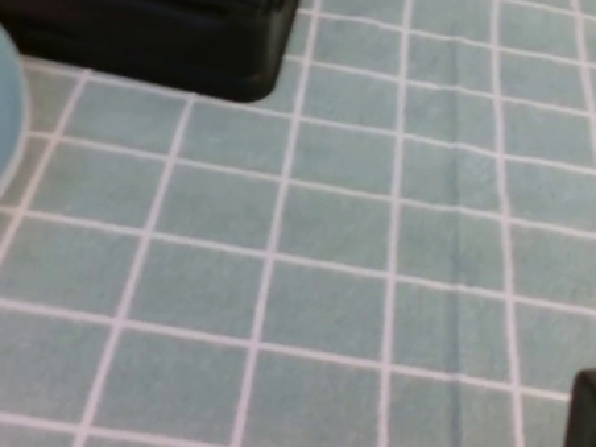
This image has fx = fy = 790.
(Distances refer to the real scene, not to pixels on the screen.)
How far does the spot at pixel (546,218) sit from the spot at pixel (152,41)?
19.0 centimeters
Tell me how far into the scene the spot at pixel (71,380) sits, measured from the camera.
27.0 centimeters
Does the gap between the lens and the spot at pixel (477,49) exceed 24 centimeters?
Yes
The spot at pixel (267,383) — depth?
28.1 centimeters
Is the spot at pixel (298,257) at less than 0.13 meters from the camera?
No
